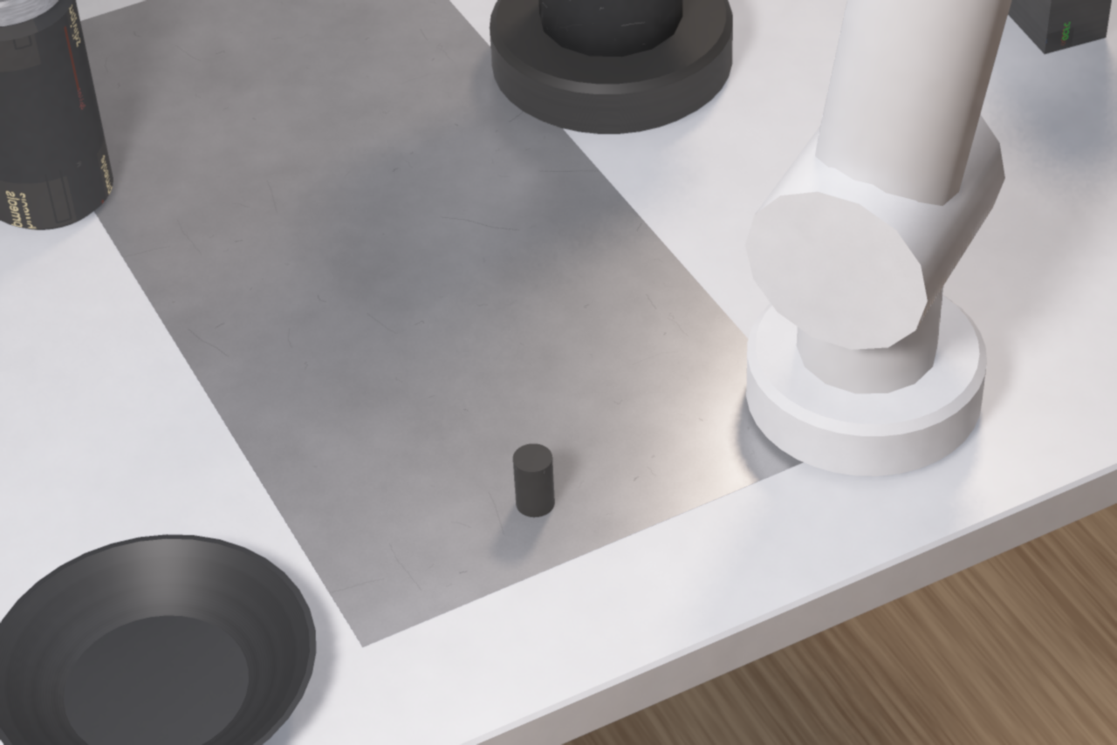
The camera sees the cap at [533, 480] at a depth of 1.117 m.
The range from the camera to pixel [460, 345] is 1.224 m.
The plate at [155, 647] is at a depth of 1.080 m.
Relative to the camera, pixel [885, 396] sits at a depth of 1.136 m.
The depth of pixel [37, 105] is 1.240 m.
